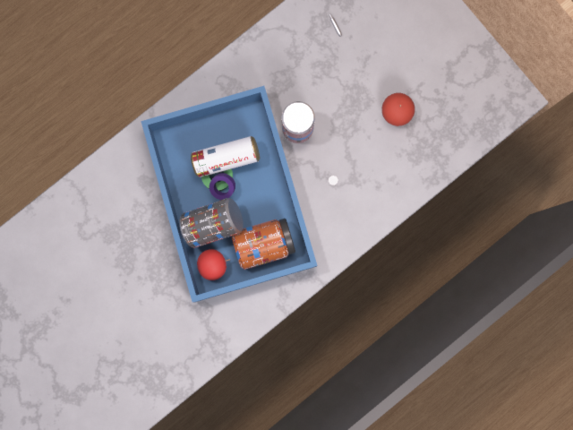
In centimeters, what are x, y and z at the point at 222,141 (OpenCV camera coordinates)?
(-13.4, -15.3, 201.1)

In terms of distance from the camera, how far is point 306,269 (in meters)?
1.952

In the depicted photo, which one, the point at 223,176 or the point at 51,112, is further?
the point at 51,112

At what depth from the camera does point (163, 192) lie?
193.0cm

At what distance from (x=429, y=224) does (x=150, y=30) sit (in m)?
1.004

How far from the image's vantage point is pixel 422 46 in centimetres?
202.9

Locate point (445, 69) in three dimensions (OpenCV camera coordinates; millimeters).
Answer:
(335, -307, 2025)

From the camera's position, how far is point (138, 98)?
283.7 centimetres

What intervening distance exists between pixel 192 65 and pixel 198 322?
43.01 inches

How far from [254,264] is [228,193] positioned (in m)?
0.155

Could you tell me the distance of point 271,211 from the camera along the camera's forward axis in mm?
1998

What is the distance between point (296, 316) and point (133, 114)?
764mm

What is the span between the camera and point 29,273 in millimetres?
1992

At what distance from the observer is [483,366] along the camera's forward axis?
2770 mm

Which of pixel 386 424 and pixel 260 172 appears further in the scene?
pixel 386 424

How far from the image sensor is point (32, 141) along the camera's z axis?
2.828m

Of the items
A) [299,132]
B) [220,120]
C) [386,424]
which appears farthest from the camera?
[386,424]
